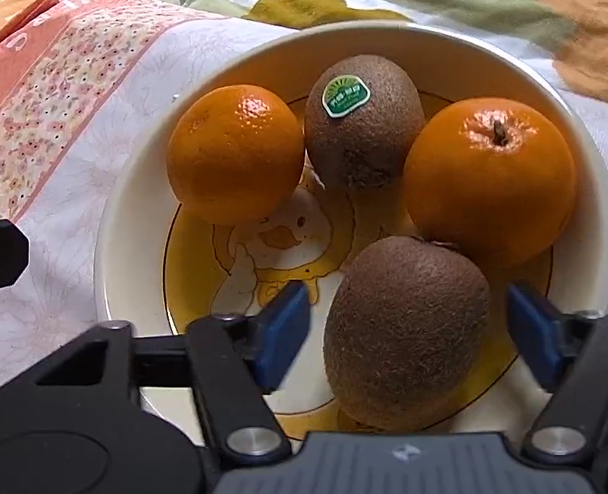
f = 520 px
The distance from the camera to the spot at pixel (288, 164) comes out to 19.8 cm.
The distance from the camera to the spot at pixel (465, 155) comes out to 15.7 cm.
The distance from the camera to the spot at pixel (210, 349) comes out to 9.2 cm.
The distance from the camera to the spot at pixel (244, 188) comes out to 19.4 cm.
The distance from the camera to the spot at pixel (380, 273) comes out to 15.6 cm.
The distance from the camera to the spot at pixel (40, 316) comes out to 24.4 cm.
